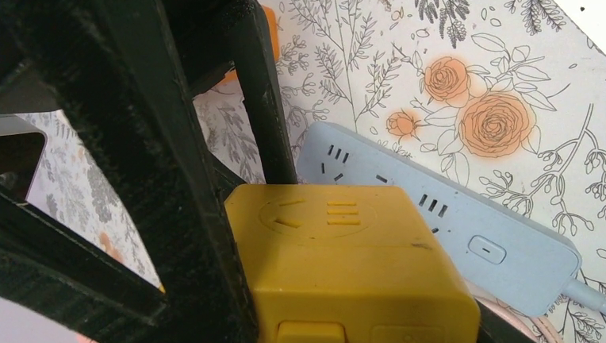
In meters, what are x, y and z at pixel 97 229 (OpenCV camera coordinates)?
(-0.309, 0.088, 0.513)

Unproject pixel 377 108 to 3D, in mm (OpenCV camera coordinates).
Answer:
(53, -45, 245)

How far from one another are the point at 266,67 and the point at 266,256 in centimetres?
6.7

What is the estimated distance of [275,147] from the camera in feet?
0.391

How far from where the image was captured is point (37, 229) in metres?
0.057

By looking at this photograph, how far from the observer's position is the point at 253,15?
0.366ft

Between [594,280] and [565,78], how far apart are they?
0.110m

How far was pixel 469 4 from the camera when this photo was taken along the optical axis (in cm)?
20.6

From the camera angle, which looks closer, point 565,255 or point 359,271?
point 359,271

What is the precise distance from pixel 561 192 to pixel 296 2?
228 millimetres

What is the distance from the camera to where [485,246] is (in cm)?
18.6

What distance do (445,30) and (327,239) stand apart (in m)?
0.191

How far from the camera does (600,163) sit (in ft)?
0.581

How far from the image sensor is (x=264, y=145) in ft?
0.393

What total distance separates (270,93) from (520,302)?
0.171m

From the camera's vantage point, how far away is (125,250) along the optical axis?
469 mm

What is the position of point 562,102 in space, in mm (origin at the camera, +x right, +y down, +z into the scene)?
(141, -37, 184)

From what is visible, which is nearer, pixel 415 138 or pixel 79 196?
pixel 415 138

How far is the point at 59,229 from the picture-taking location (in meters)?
0.060

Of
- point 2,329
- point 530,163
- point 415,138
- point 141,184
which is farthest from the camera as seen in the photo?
point 2,329

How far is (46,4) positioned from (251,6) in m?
0.085

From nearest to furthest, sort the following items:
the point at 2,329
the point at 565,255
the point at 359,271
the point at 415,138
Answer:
the point at 359,271 < the point at 565,255 < the point at 415,138 < the point at 2,329

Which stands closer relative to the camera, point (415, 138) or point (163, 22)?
point (163, 22)
